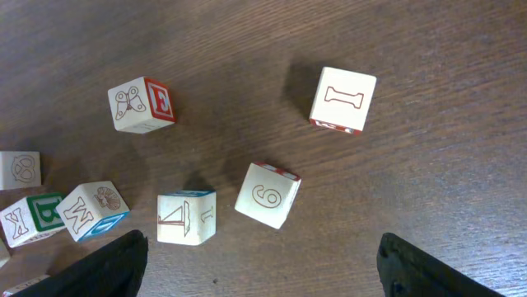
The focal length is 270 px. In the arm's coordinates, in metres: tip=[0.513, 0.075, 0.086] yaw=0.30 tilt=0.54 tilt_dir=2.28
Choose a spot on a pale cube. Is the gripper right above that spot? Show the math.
Pale cube: at (142, 107)
Spot straight below the gripper: (286, 214)
Error right in the picture ≈ -0.098 m
Error up in the picture ≈ 0.067 m
Picture right, in the arm's axes = (cos(yaw), sin(yaw)) = (cos(0.30), sin(0.30)) = (0.955, 0.296)
Picture up, in the arm's axes = (-sin(yaw), cos(yaw)) = (-0.296, 0.955)
Move = error right × picture right + error up × picture up = -0.098 × (0.955, 0.296) + 0.067 × (-0.296, 0.955) = (-0.113, 0.035) m
Goal = tip + move = (0.513, 0.075) + (-0.113, 0.035) = (0.400, 0.110) m
Distance to move = √((-0.113)² + 0.035²) = 0.118 m
Lined up (within 0.02 m)? 0.118 ≥ 0.02, so no
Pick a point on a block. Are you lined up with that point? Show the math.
Block: at (272, 185)
Spot straight below the gripper: (286, 214)
Error right in the picture ≈ -0.008 m
Error up in the picture ≈ 0.017 m
Picture right, in the arm's axes = (cos(yaw), sin(yaw)) = (cos(0.30), sin(0.30)) = (0.955, 0.296)
Picture up, in the arm's axes = (-sin(yaw), cos(yaw)) = (-0.296, 0.955)
Move = error right × picture right + error up × picture up = -0.008 × (0.955, 0.296) + 0.017 × (-0.296, 0.955) = (-0.013, 0.014) m
Goal = tip + move = (0.513, 0.075) + (-0.013, 0.014) = (0.500, 0.089) m
Distance to move = √((-0.013)² + 0.014²) = 0.019 m
Lined up (within 0.02 m)? 0.019 < 0.02, so yes
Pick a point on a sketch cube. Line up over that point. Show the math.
Sketch cube: at (92, 209)
Spot straight below the gripper: (286, 214)
Error right in the picture ≈ -0.137 m
Error up in the picture ≈ -0.003 m
Picture right, in the arm's axes = (cos(yaw), sin(yaw)) = (cos(0.30), sin(0.30)) = (0.955, 0.296)
Picture up, in the arm's axes = (-sin(yaw), cos(yaw)) = (-0.296, 0.955)
Move = error right × picture right + error up × picture up = -0.137 × (0.955, 0.296) + (-0.003) × (-0.296, 0.955) = (-0.130, -0.043) m
Goal = tip + move = (0.513, 0.075) + (-0.130, -0.043) = (0.383, 0.032) m
Distance to move = √((-0.130)² + (-0.043)²) = 0.137 m
Lined up already (within 0.02 m)? 0.137 ≥ 0.02, so no
